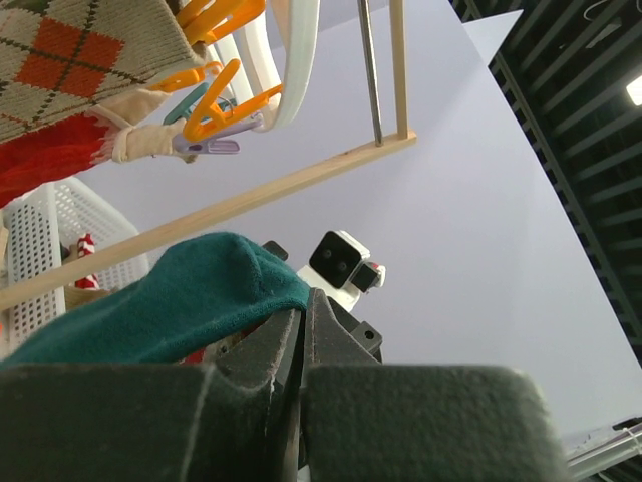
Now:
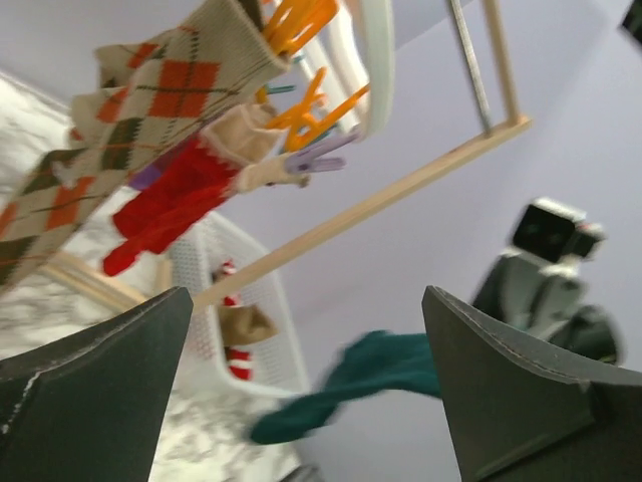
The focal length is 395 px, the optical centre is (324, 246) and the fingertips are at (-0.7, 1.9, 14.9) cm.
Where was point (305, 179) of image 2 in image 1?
[192, 155]
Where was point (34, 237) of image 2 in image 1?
out of view
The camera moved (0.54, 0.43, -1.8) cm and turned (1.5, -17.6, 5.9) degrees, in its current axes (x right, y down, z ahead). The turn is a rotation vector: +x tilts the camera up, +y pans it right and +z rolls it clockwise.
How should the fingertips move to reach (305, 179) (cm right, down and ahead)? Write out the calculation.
In image 1: (192, 155)
Lens distortion: small
Without the rotation = (192, 155) rotated by (-1.5, 17.6, -5.9) degrees = (311, 178)
Disparity in x = 311 - 305 = 6 px, too small to triangulate
Depth by eye ~ 39.7 cm
Right of the camera = (x - centre x) * depth / focal length = (305 - 324) * 39.7 / 395 = -1.9 cm
Down from the camera = (y - centre y) * depth / focal length = (179 - 246) * 39.7 / 395 = -6.7 cm
Offset = (right, down, depth) - fingertips = (-1.9, -6.7, 39.7) - (-0.7, 1.9, 14.9) = (-1.2, -8.6, 24.8) cm
Would the fingertips close on that exact spot? no
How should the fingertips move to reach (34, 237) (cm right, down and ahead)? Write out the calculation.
In image 1: out of view, so can't triangulate
Depth by eye ~ 25.5 cm
Right of the camera ~ -19.0 cm
Down from the camera ~ -0.6 cm
Offset = (right, down, depth) - fingertips = (-19.0, -0.6, 25.5) - (-0.7, 1.9, 14.9) = (-18.3, -2.5, 10.6) cm
Would the fingertips close on that exact spot? no
